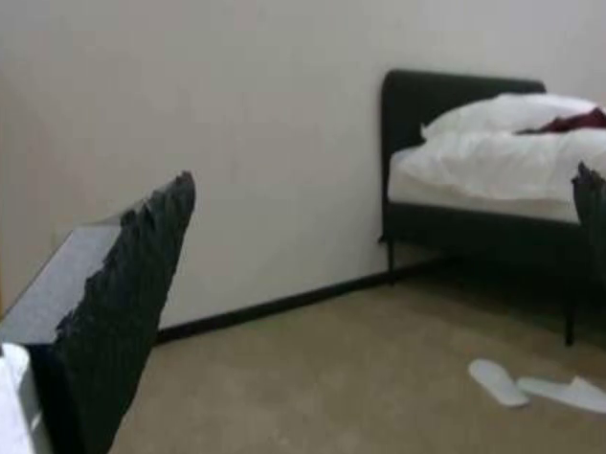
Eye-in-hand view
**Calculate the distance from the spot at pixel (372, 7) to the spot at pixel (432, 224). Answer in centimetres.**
Looks like 82 centimetres.

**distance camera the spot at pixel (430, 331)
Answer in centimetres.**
Close to 171 centimetres.

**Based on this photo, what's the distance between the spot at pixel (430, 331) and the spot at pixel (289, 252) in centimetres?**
approx 65 centimetres

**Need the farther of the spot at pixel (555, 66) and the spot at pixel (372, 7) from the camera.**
The spot at pixel (555, 66) is deeper.

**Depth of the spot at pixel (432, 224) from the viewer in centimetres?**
Somewhere near 199 centimetres.

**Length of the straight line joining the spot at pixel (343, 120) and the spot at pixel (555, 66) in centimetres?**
I get 173 centimetres.

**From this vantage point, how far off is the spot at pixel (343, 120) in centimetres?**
Maybe 212 centimetres.

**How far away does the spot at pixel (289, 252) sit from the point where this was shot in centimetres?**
204 centimetres, roughly.

